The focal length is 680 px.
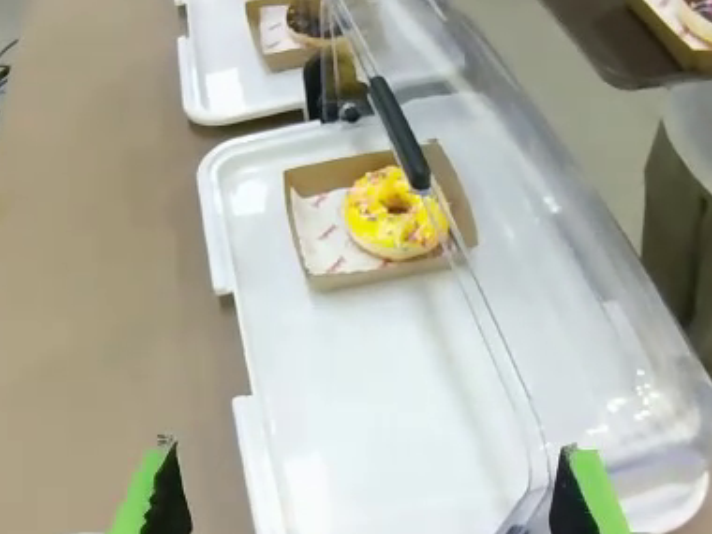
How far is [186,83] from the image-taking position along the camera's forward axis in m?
0.71

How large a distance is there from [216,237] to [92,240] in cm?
13.9

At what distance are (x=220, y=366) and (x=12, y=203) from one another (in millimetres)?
326

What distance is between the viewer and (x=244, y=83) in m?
0.73

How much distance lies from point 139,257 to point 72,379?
0.430 ft

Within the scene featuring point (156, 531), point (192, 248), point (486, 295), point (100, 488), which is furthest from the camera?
point (192, 248)

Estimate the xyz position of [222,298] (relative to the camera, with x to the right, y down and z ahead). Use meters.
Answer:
(-0.112, 0.027, 0.563)

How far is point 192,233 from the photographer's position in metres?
0.61

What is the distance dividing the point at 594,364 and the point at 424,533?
0.18 meters

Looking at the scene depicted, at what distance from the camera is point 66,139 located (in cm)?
71.4

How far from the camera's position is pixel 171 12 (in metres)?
0.87

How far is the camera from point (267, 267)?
22.40 inches

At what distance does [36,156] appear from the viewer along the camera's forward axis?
2.307 feet

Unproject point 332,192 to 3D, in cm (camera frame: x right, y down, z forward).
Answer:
(-2.1, -6.8, 61.7)

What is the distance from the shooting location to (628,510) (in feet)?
1.37

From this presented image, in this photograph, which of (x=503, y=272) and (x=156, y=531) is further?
(x=503, y=272)

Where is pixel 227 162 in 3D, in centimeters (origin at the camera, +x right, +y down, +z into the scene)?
(-12.2, -10.0, 63.5)

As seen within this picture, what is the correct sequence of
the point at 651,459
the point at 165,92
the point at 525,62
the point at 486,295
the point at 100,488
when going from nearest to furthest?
the point at 651,459 < the point at 100,488 < the point at 486,295 < the point at 165,92 < the point at 525,62

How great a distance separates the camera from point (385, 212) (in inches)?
22.24

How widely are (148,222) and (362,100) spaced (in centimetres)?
23.2

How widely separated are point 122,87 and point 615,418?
672 mm

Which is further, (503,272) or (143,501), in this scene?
(503,272)

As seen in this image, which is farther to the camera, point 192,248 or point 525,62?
point 525,62
